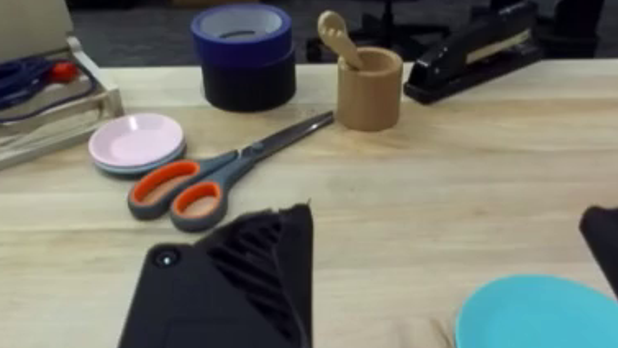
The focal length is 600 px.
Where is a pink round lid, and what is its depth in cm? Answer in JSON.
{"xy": [138, 138], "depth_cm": 52.6}
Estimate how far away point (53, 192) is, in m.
0.480
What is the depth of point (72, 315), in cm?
37.8
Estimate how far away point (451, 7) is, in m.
3.127
